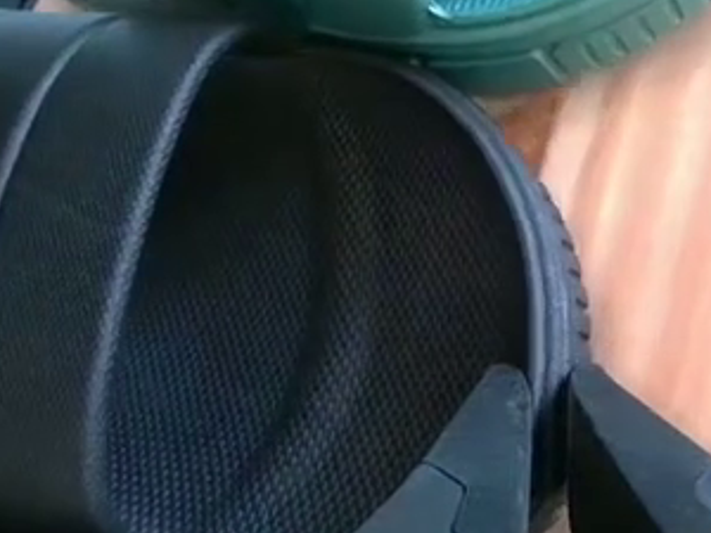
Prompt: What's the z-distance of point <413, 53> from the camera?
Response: 0.132m

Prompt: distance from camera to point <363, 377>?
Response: 0.119m

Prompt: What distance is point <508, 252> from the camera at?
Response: 0.111m

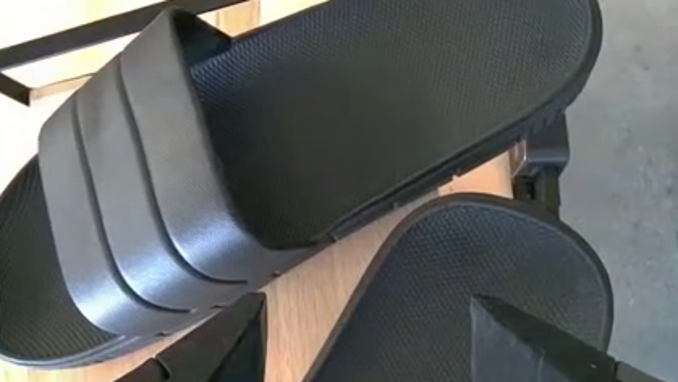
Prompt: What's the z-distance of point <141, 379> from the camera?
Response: 0.066m

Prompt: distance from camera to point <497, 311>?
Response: 0.095m

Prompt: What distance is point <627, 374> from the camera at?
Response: 0.070m

